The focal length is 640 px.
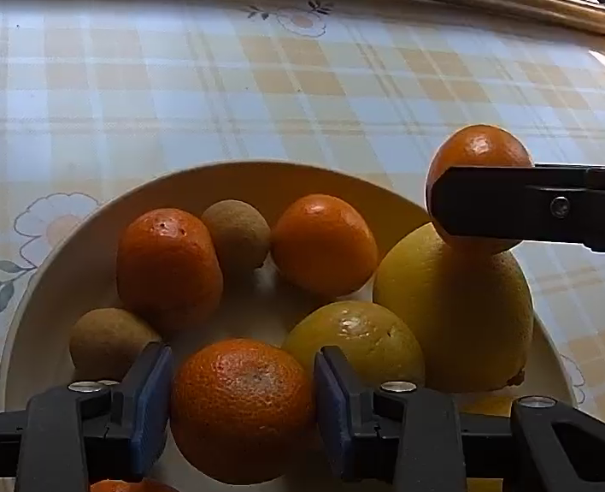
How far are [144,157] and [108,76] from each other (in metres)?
0.053

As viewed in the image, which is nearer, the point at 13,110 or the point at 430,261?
the point at 430,261

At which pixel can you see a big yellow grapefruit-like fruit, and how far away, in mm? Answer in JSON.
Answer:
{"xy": [464, 314], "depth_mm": 198}

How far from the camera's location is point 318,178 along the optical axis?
24.6 centimetres

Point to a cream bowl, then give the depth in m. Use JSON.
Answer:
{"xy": [47, 305], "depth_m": 0.179}

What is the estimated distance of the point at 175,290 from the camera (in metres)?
0.188

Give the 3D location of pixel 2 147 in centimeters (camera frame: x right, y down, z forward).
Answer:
(-12.1, -3.9, 23.7)

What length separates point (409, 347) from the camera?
7.48 inches

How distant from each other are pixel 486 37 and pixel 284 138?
222 millimetres

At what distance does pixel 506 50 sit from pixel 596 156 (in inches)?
4.11

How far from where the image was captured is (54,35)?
28.8cm

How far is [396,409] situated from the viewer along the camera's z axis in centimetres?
10.5

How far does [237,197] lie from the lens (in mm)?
235

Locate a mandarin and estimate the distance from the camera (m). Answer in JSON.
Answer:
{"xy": [243, 408], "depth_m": 0.125}

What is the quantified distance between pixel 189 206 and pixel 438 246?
3.46 inches

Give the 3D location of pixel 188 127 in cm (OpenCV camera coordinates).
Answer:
(-5.1, -5.3, 28.0)

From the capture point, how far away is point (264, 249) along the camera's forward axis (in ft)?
0.727

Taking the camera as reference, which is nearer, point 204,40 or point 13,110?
point 13,110

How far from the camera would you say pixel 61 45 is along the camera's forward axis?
0.933 feet

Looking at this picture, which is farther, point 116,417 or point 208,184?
point 208,184

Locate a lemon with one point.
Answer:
(353, 340)
